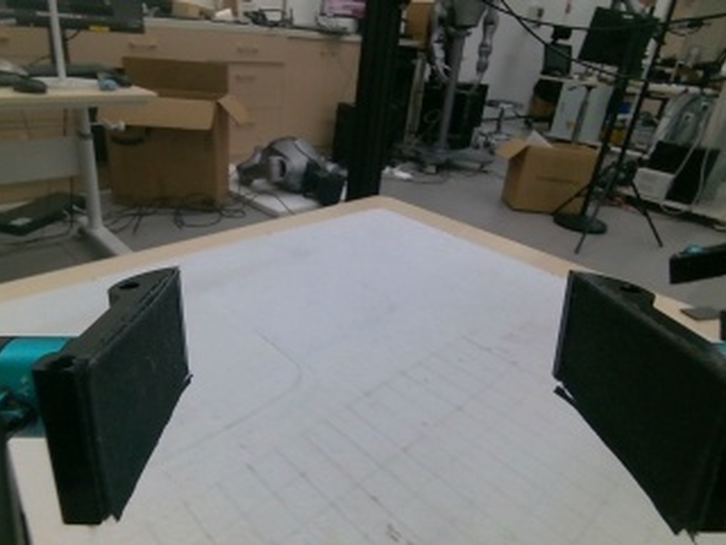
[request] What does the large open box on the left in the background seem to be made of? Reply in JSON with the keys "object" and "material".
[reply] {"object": "large open box", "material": "cardboard"}
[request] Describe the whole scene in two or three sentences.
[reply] Two dark gripper fingers reach in from the left and right over a pale table surface marked with faint lines. Behind the table is a busy room with open cardboard boxes, loose cables, stands, desks and wooden drawers. A grey and black piece of equipment lies low down behind the table.
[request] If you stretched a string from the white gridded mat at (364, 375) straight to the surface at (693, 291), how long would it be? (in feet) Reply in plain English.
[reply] The Euclidean distance from the white gridded mat at (364, 375) to the surface at (693, 291) measures 6.8 ft.
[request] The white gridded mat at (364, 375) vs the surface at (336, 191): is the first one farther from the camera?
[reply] No
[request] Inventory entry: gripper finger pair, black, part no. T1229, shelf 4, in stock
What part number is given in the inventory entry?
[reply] Part no. T1229
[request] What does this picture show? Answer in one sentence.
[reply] A pair of black gripper fingers is held over an empty white tabletop with faint lines on it, in a cluttered lab or workshop.
